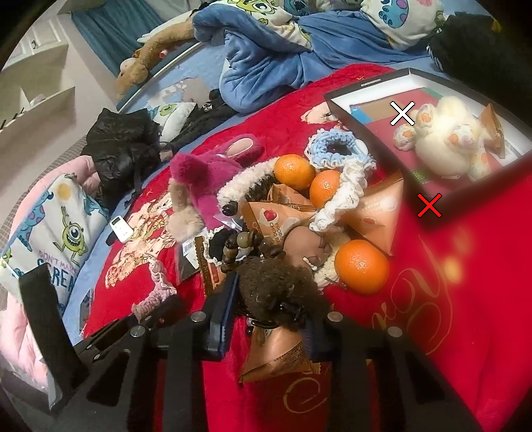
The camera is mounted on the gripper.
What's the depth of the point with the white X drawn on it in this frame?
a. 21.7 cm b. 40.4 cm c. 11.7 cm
a

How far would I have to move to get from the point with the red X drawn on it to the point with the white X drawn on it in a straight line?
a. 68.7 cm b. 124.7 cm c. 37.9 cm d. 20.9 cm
d

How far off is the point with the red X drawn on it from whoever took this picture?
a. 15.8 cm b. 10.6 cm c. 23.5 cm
b

